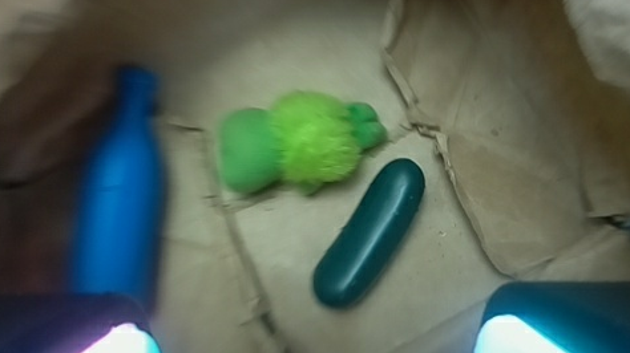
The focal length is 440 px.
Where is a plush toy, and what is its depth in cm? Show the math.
Pixel: (306, 142)
Opposite edges: (219, 142), (380, 142)
Apparent size = 380 - 219 = 161 px
Real size ≈ 7.3 cm
Distance from the camera = focal length · real size / apparent size = 440 · 7.3 / 161 = 20.0 cm
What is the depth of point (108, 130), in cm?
19.7
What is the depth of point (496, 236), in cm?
19.2
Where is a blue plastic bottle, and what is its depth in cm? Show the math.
Pixel: (120, 210)
Opposite edges: (84, 181), (163, 190)
Apparent size = √((163 - 84)² + (190 - 181)²) = 80 px
Real size ≈ 3.4 cm
Distance from the camera = focal length · real size / apparent size = 440 · 3.4 / 80 = 18.7 cm
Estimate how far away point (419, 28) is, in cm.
20.8
